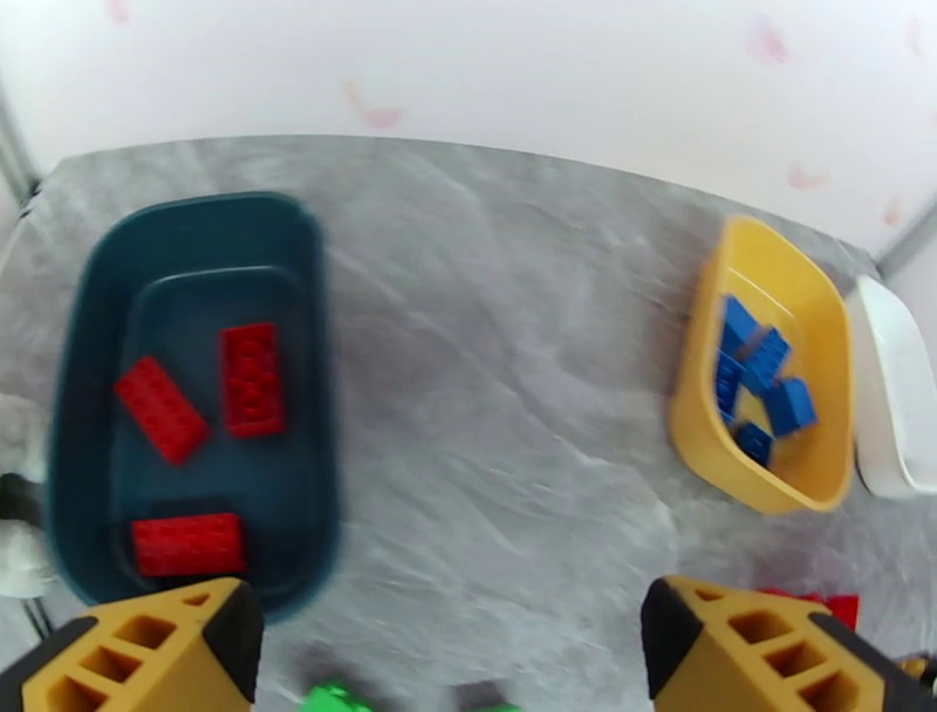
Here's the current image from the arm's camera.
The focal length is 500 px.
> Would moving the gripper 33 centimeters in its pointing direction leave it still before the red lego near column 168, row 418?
no
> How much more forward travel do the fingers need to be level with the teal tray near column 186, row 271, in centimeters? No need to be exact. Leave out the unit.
24
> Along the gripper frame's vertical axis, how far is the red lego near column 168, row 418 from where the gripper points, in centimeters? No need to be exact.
down: 6
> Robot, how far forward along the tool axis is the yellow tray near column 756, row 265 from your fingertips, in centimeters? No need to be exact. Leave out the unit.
33
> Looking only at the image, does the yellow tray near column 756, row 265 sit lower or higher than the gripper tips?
higher
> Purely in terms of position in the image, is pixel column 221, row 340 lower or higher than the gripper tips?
higher
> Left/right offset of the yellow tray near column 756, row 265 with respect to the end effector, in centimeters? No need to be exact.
right: 29
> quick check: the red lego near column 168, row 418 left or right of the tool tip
left
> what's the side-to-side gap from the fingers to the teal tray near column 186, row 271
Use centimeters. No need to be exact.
left: 19
